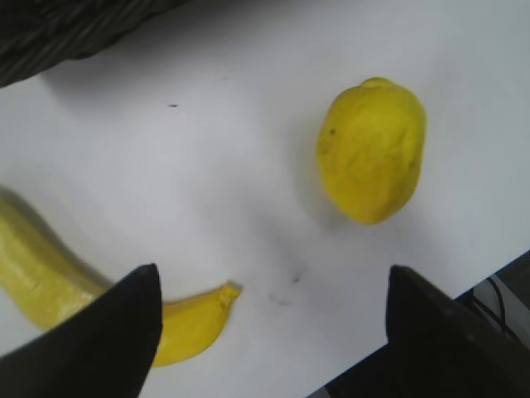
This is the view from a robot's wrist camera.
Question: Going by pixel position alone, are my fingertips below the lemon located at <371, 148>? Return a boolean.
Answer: true

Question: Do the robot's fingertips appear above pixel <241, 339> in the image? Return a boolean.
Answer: true

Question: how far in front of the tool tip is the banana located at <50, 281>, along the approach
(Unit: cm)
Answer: 10.0

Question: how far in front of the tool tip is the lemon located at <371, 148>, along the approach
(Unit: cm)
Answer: 9.8

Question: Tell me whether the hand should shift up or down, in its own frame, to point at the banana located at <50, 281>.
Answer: down

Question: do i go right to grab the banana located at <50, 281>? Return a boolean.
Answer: false

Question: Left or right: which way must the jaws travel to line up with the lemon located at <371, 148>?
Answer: right

